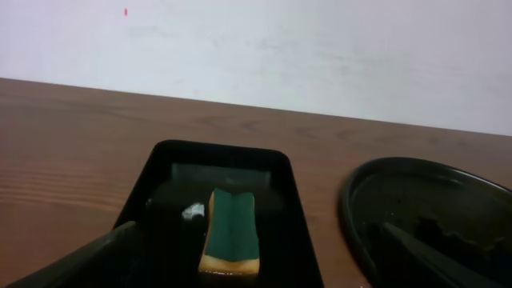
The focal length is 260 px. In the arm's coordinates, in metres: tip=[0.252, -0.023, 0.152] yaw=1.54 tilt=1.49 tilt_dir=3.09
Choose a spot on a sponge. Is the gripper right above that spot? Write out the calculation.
Sponge: pixel (230, 258)
Spot straight below the gripper: below the image
Gap right in the image ~ -0.003 m
Gap up in the image ~ 0.089 m
Image right, in the arm's axes = (cos(yaw), sin(yaw)) = (cos(1.54), sin(1.54)) = (0.031, 1.000)
Image up, in the arm's axes = (-sin(yaw), cos(yaw)) = (-1.000, 0.031)
Move = gap right * image right + gap up * image up = -0.003 * (0.031, 1.000) + 0.089 * (-1.000, 0.031) = (-0.089, 0.000) m
New position = tip + move = (0.252, -0.023) + (-0.089, 0.000) = (0.163, -0.023) m
Distance to move = sqrt((-0.089)**2 + 0.000**2) = 0.089 m
Lined up (within 0.02 m)? 0.089 >= 0.02, so no
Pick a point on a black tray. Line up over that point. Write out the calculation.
Black tray: pixel (190, 167)
Spot straight below the gripper: below the image
Gap right in the image ~ -0.071 m
Gap up in the image ~ 0.242 m
Image right, in the arm's axes = (cos(yaw), sin(yaw)) = (cos(1.54), sin(1.54)) = (0.031, 1.000)
Image up, in the arm's axes = (-sin(yaw), cos(yaw)) = (-1.000, 0.031)
Move = gap right * image right + gap up * image up = -0.071 * (0.031, 1.000) + 0.242 * (-1.000, 0.031) = (-0.244, -0.063) m
New position = tip + move = (0.252, -0.023) + (-0.244, -0.063) = (0.008, -0.086) m
Distance to move = sqrt((-0.244)**2 + (-0.063)**2) = 0.252 m
Lined up before the move (within 0.02 m)? 0.252 >= 0.02, so no
